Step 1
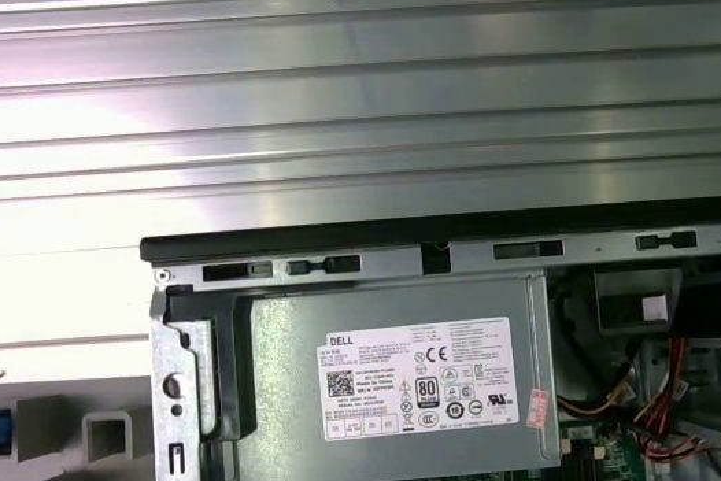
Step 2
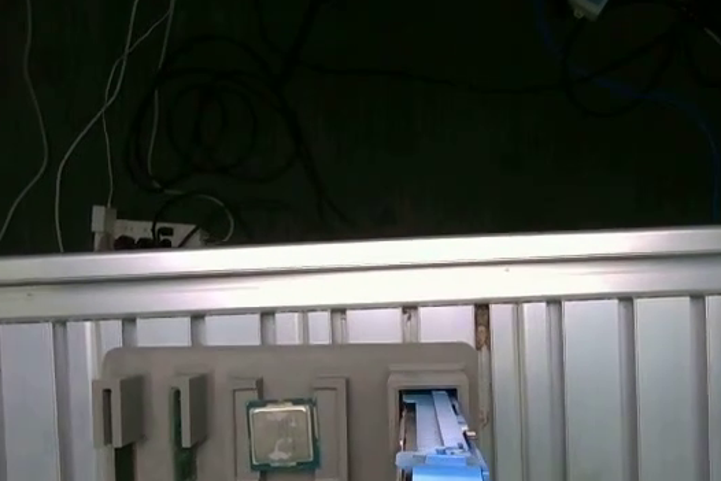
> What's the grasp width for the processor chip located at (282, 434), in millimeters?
35 millimetres
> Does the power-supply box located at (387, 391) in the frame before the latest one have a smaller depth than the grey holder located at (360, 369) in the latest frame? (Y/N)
Y
